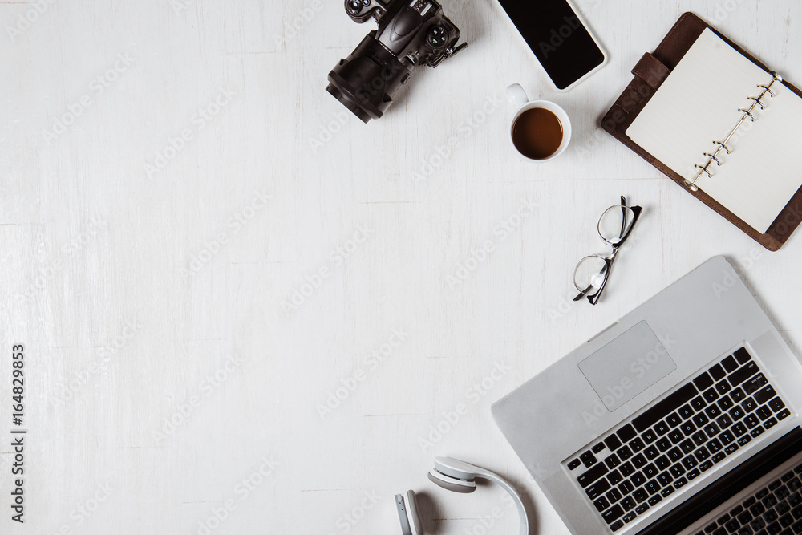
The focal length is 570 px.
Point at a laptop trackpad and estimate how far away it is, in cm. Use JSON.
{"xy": [627, 366], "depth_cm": 71.2}
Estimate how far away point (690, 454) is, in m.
0.707
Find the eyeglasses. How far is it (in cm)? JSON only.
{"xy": [600, 265], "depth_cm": 73.1}
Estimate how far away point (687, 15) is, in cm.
70.9
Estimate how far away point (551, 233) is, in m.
0.734
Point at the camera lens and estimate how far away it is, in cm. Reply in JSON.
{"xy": [367, 79], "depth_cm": 66.8}
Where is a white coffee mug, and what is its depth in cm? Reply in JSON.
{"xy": [528, 104], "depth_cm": 67.2}
